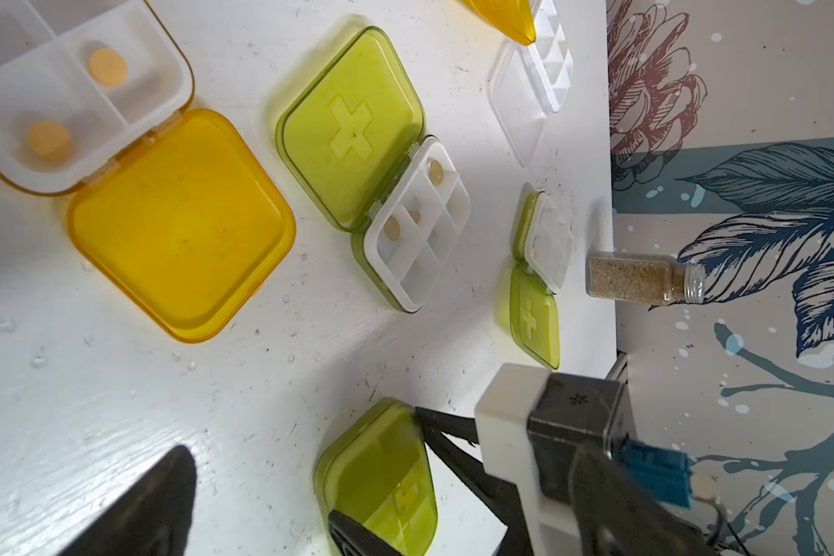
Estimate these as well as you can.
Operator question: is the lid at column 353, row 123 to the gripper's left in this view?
yes
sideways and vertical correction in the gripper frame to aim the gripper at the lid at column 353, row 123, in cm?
1.6 centimeters to the left and 3.4 centimeters up
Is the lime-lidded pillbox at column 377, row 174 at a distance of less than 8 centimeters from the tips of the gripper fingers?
no
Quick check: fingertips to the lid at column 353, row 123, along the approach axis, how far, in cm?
approximately 17.1 centimeters
